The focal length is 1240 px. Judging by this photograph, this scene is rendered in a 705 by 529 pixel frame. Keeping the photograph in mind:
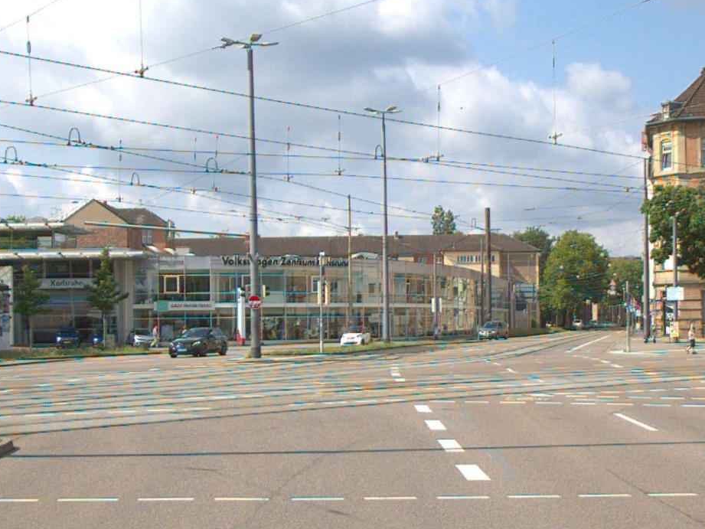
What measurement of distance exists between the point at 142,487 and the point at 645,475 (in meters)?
5.47

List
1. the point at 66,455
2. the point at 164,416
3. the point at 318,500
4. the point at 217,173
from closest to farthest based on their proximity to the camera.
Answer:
1. the point at 318,500
2. the point at 66,455
3. the point at 164,416
4. the point at 217,173

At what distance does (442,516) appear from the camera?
34.0ft

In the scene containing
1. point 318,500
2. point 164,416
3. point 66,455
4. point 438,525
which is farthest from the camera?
point 164,416

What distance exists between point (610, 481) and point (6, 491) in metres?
6.16

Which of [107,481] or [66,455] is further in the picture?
[66,455]

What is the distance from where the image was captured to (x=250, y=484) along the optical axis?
1258 centimetres

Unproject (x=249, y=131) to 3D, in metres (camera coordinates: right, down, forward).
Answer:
(-4.62, -5.73, 56.30)

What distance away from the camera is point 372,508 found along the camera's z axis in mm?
10855

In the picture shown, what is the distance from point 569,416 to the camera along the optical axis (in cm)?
2112

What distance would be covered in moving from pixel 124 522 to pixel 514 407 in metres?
13.6

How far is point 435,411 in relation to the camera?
2186cm

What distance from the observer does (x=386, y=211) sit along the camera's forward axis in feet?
256

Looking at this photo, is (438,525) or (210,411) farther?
(210,411)

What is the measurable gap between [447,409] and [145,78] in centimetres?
764

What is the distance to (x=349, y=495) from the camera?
11764mm

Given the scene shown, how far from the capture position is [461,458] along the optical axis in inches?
594

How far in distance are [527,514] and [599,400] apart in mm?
14391

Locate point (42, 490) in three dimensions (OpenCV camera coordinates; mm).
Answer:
(-3010, 2092, 11996)

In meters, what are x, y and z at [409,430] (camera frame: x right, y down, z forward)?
(0.86, 2.41, 18.69)

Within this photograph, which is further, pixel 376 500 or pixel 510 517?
pixel 376 500

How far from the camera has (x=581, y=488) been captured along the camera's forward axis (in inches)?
484

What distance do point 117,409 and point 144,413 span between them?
4.65 feet
